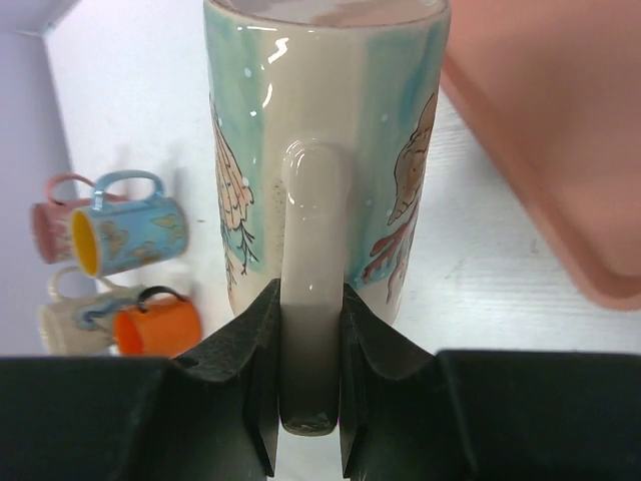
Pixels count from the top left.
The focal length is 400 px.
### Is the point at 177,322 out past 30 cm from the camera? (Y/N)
Y.

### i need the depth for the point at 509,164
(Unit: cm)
23.9 cm.

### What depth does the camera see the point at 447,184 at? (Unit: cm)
28.9 cm.

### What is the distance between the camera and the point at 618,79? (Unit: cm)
20.7 cm.

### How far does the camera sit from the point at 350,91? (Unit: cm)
10.5 cm.

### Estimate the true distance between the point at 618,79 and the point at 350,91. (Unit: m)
0.187 m.

